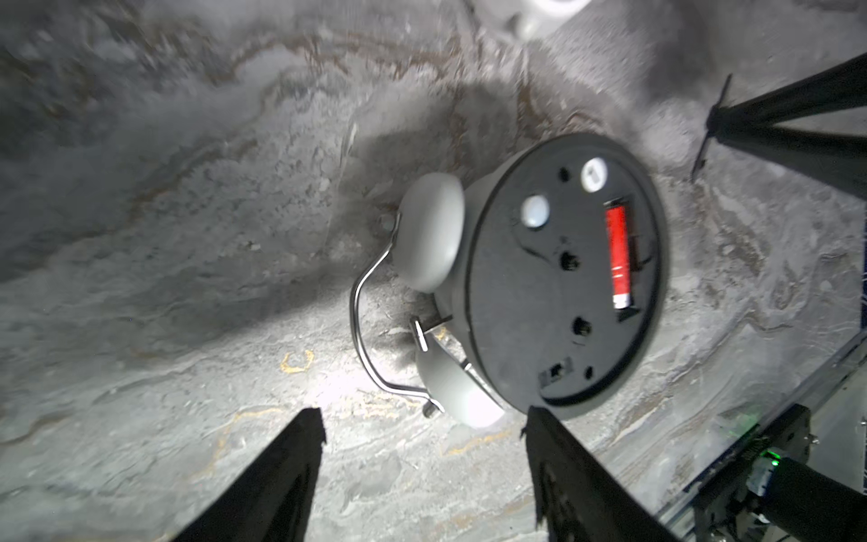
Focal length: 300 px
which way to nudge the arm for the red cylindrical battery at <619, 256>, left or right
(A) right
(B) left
(A)
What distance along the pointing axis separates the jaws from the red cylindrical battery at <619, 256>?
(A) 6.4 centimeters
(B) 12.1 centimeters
(A)
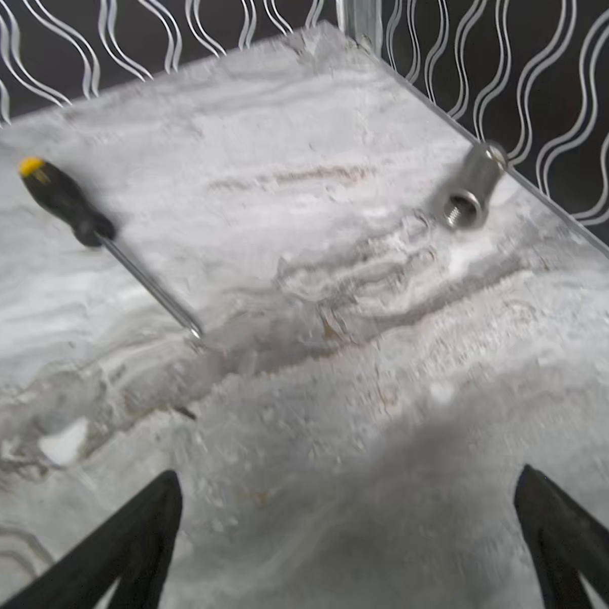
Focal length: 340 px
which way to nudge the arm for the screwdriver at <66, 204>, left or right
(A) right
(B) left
(B)
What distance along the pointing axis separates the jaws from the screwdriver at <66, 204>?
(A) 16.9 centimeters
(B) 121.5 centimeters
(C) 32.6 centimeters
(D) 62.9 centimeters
(A)
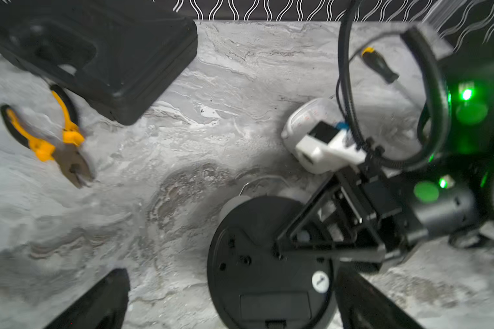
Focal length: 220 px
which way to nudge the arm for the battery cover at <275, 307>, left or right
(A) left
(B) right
(B)
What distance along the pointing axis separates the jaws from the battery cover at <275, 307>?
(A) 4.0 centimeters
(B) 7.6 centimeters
(A)
